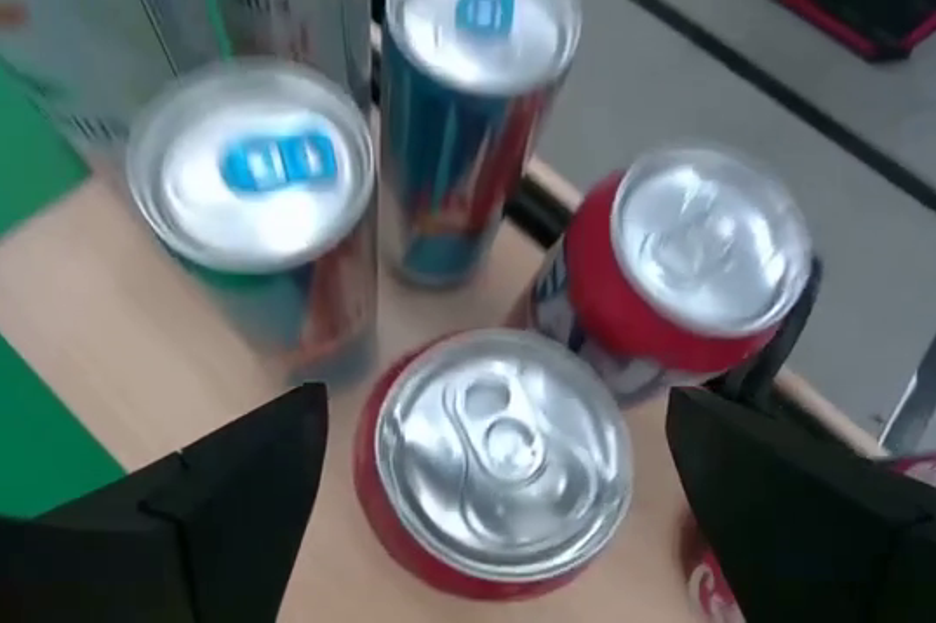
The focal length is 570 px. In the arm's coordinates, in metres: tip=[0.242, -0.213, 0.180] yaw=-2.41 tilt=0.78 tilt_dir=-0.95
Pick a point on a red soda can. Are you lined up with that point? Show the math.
Red soda can: at (493, 458)
Spot straight below the gripper: (504, 410)
Offset right in the image ≈ -0.002 m
Offset up in the image ≈ -0.009 m
Image right, in the arm's axes = (cos(yaw), sin(yaw)) = (cos(-2.41), sin(-2.41)) = (-0.744, -0.668)
Image up, in the arm's axes = (-sin(yaw), cos(yaw)) = (0.668, -0.744)
Move = offset right × image right + offset up × image up = -0.002 × (-0.744, -0.668) + (-0.009) × (0.668, -0.744) = (-0.005, 0.008) m
Target = tip + move = (0.242, -0.213) + (-0.005, 0.008) = (0.237, -0.205) m
Distance to move = √((-0.005)² + 0.008²) = 0.009 m
Lined up (within 0.02 m)? 0.009 < 0.02, so yes
